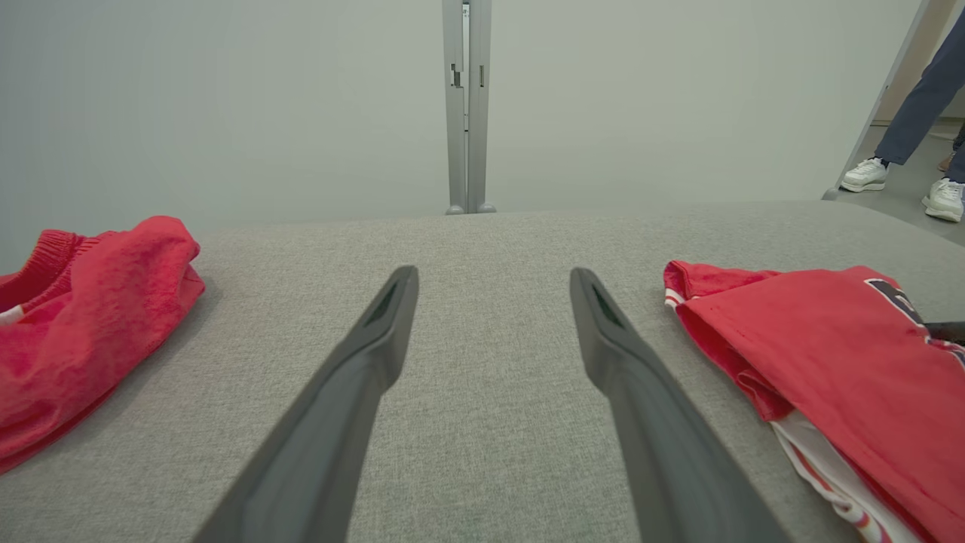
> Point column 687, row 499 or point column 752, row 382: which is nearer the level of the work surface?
point column 752, row 382
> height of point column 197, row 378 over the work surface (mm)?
0mm
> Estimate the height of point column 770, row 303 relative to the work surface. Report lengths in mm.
36mm
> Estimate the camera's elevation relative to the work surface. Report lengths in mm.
188mm
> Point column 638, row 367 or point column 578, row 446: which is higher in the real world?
point column 638, row 367
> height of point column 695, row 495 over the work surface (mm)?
129mm
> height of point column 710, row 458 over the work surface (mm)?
130mm
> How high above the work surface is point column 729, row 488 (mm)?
130mm
